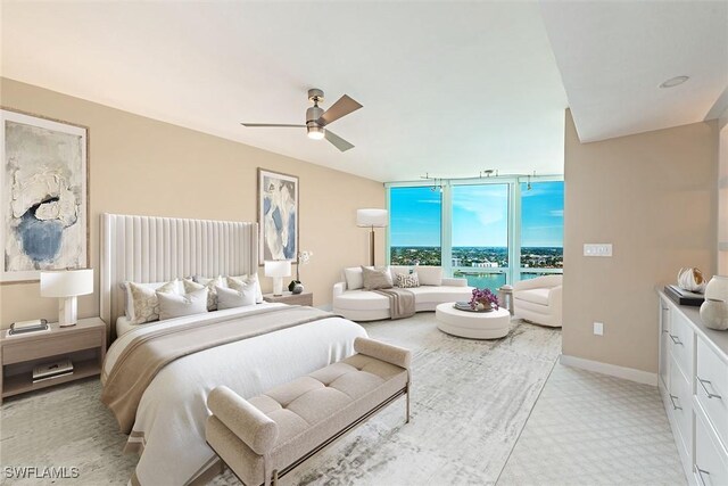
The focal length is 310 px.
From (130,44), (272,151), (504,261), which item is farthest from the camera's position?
(504,261)

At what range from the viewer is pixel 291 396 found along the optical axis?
1.86 m

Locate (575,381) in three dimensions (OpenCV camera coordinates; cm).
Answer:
(202, 133, 296)

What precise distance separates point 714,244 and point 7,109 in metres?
6.21

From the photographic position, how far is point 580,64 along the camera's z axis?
184 centimetres

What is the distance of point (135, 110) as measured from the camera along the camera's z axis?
3369 millimetres

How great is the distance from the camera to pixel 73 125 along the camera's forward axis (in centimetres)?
302

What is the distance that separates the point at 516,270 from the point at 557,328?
1.97 metres

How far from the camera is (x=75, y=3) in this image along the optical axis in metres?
1.82

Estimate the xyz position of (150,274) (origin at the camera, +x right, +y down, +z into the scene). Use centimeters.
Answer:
(-236, 35, 343)

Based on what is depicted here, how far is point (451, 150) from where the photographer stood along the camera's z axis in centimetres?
473

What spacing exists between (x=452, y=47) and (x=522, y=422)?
108 inches

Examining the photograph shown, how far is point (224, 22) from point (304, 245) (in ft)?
12.4

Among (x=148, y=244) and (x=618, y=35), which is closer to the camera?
(x=618, y=35)

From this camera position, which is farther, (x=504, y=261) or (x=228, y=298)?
(x=504, y=261)

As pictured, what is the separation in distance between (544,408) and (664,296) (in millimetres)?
1325

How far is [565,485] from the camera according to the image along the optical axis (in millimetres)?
1708

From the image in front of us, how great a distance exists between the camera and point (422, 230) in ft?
24.2

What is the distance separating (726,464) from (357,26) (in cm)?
274

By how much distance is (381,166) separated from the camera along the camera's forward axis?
580 centimetres

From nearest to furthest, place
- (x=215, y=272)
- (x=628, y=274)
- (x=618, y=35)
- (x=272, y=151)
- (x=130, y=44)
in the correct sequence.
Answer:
1. (x=618, y=35)
2. (x=130, y=44)
3. (x=628, y=274)
4. (x=215, y=272)
5. (x=272, y=151)

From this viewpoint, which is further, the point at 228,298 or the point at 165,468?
the point at 228,298

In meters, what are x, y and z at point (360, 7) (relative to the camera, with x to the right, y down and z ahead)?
(-0.02, -1.35, 1.78)
